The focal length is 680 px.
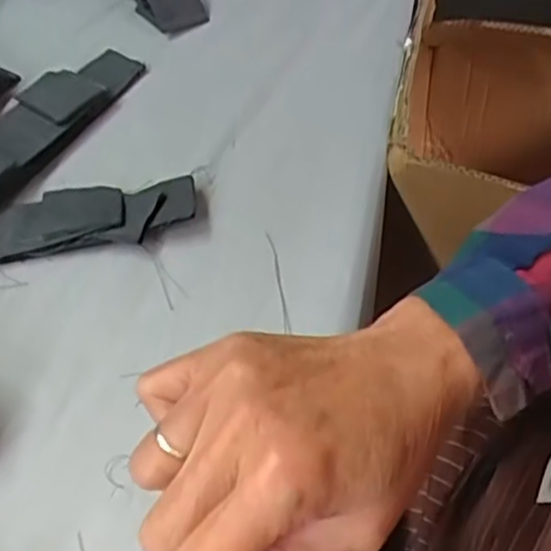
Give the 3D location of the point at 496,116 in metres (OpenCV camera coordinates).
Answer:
(0.327, -0.236, 0.984)

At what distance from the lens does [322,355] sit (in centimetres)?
24.4

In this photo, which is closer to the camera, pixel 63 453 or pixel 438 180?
pixel 63 453

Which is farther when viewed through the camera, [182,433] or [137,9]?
[137,9]

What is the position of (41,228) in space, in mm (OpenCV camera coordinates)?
(-153, -31, 450)

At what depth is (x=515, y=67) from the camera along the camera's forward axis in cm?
87.3

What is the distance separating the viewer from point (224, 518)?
20.2 centimetres

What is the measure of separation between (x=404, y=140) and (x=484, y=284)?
9.08 inches

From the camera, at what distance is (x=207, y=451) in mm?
218

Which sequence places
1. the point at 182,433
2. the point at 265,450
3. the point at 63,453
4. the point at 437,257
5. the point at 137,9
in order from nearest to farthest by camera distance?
the point at 265,450
the point at 182,433
the point at 63,453
the point at 437,257
the point at 137,9

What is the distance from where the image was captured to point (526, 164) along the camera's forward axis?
3.529ft

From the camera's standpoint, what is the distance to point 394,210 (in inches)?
19.51

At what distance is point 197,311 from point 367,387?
207mm

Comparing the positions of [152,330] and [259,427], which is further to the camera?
[152,330]

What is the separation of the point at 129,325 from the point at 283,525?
24.5cm

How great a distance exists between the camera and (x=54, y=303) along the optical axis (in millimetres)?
433

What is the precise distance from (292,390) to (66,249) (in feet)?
0.889

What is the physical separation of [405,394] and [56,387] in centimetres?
24.7

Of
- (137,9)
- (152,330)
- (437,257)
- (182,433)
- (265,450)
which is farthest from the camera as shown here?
(137,9)

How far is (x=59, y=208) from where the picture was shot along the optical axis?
45.9cm

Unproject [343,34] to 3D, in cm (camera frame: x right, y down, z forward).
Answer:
(6.7, -23.8, 66.0)

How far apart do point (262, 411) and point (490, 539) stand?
179 millimetres

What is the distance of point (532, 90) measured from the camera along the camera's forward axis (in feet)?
2.989
